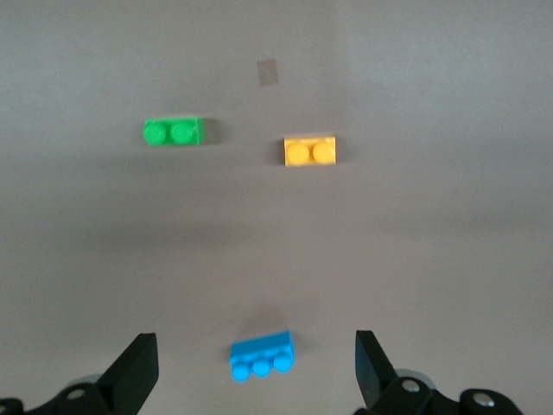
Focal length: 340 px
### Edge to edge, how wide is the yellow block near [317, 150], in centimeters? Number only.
3.2

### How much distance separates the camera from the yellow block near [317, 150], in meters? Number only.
0.404

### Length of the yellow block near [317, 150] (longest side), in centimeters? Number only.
5.9

